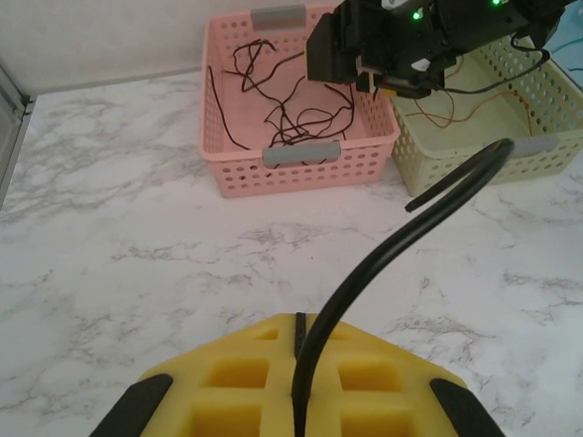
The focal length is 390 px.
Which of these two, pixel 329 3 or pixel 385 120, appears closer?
pixel 385 120

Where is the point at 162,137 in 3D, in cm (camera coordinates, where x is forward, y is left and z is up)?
(53.4, 17.8, 11.2)

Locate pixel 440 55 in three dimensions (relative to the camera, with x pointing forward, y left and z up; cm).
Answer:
(28.9, -11.3, 12.3)

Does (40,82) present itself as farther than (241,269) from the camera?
Yes

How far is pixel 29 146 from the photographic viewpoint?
0.54 meters

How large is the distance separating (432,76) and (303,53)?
318mm

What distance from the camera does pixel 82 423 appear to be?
331 millimetres

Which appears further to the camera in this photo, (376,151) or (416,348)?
(376,151)

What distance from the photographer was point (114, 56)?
615 mm

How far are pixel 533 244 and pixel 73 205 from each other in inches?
20.93

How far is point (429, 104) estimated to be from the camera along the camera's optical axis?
0.54 meters

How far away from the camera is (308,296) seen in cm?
38.8

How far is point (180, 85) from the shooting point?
0.60 meters

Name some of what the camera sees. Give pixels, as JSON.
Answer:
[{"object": "black cable", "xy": [418, 217]}]

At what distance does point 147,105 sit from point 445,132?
1.407 ft

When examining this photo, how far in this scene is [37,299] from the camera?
400mm

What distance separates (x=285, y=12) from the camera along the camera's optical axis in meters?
0.56

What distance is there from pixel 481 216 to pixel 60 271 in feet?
1.54
